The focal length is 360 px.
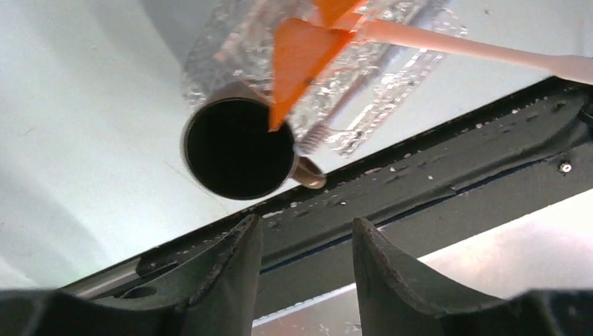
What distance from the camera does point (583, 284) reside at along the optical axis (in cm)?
40.8

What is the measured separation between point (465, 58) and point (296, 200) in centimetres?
18.7

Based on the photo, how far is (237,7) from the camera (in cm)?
26.3

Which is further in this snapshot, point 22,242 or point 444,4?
point 22,242

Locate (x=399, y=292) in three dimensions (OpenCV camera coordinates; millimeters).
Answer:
(24, 29, 81)

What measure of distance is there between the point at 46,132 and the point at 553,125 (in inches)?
17.05

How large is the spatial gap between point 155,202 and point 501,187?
0.326m

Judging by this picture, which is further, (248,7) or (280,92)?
(248,7)

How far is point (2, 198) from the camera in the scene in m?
0.322

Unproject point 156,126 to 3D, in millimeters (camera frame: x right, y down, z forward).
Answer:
(-115, -33, 301)

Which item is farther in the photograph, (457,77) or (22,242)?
(22,242)

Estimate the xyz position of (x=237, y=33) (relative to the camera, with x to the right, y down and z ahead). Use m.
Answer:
(-0.043, -0.099, 0.270)

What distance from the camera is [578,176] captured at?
33.6 centimetres

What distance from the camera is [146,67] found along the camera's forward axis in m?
0.279

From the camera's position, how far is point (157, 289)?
0.254ft

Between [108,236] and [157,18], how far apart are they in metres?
0.207

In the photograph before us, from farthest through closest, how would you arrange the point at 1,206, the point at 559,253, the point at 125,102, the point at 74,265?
the point at 559,253, the point at 74,265, the point at 1,206, the point at 125,102

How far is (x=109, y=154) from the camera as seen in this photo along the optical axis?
12.16 inches

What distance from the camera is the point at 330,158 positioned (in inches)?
12.68

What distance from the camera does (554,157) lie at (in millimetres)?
325

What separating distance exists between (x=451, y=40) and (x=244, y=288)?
0.159 meters

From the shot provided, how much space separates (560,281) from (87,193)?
51.4 centimetres

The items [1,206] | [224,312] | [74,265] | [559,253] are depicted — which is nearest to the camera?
[224,312]
